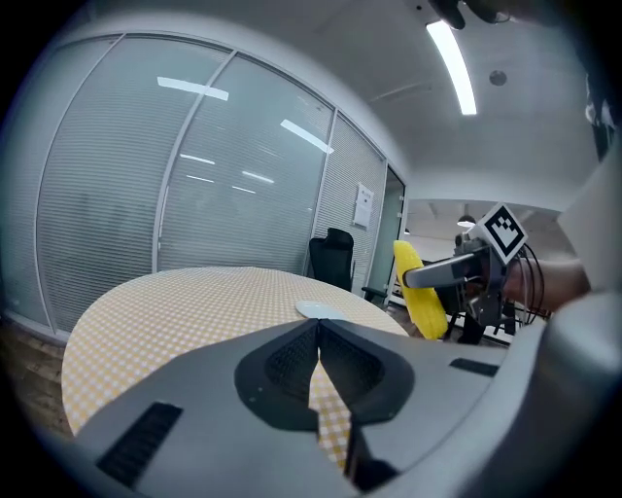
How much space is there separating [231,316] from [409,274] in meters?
0.425

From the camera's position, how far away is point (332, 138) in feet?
3.996

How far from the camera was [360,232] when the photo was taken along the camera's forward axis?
1.671 meters

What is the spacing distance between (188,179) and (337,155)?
49.69 inches

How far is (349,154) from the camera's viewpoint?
4.514 feet

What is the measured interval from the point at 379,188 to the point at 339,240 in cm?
116.0

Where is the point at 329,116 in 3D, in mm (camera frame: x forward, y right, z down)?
(1152, 167, -1301)

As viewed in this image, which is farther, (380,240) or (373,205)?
(380,240)

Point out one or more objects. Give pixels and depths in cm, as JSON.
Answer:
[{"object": "corn cob", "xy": [419, 294], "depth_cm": 17.5}, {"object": "plate", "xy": [323, 309], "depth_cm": 49.0}]

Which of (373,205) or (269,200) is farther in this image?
(373,205)

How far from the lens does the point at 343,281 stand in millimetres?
1308

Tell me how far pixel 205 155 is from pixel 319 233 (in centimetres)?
103.2

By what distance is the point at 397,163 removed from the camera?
206.8 cm

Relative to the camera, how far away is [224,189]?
79.6 centimetres

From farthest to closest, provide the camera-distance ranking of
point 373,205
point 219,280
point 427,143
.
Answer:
point 427,143
point 373,205
point 219,280

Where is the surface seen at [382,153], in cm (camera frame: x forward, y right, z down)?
(170.8, 95.7, -131.4)

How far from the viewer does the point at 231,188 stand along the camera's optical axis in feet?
2.687

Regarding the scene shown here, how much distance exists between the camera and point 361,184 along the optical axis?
5.073 feet
